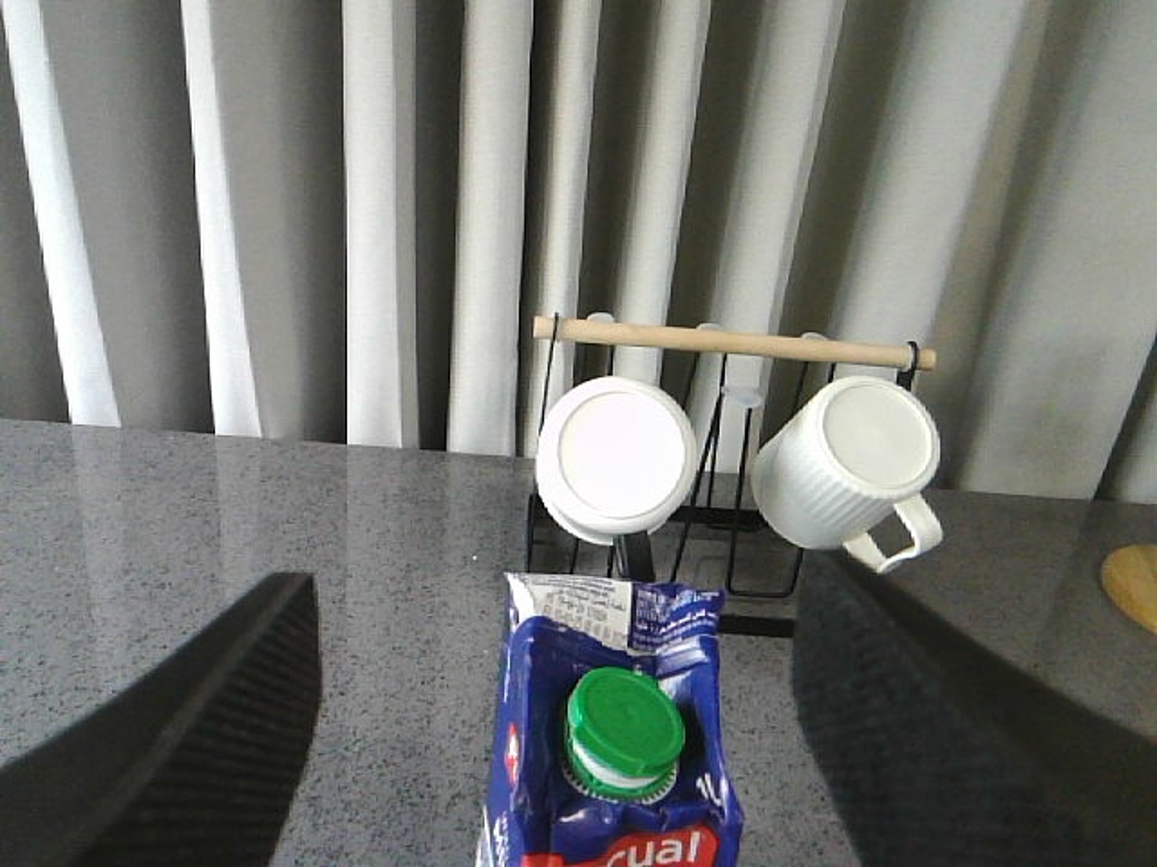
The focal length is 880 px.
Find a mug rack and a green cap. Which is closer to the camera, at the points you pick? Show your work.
Mug rack: pixel (724, 519), depth ≈ 66.2 cm
Green cap: pixel (624, 728), depth ≈ 22.0 cm
Depths: 22.0 < 66.2
Answer: green cap
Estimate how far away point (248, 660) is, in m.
0.089
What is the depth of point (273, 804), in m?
0.094
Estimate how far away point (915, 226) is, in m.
0.655
